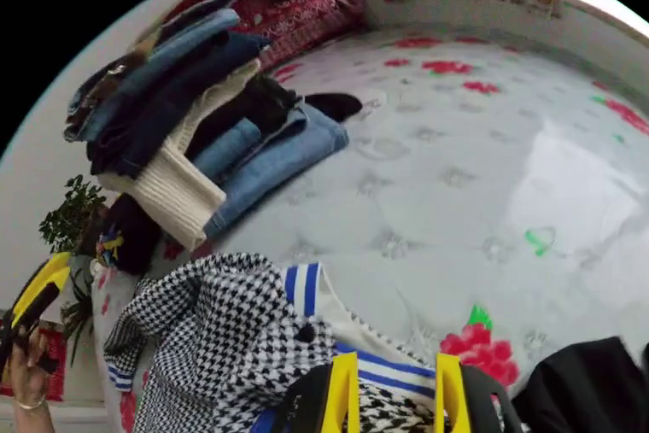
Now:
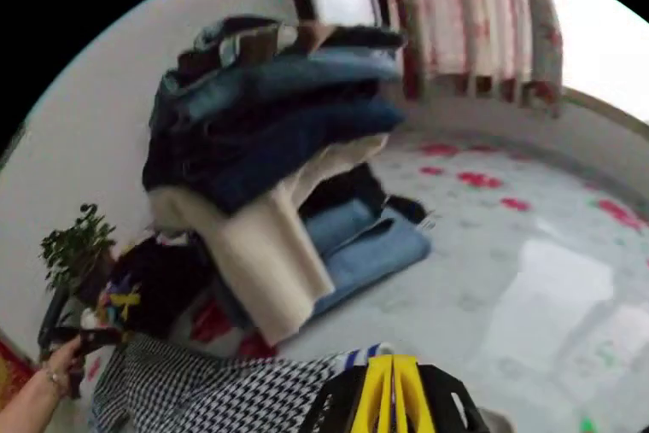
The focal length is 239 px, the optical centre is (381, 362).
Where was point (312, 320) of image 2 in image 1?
[234, 222]
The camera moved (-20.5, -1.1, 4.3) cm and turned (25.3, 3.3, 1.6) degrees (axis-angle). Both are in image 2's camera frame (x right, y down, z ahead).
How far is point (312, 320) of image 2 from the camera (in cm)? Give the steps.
Same point in image 1: (234, 222)
Lens distortion: too large to triangulate
Depth ≈ 40.8 cm
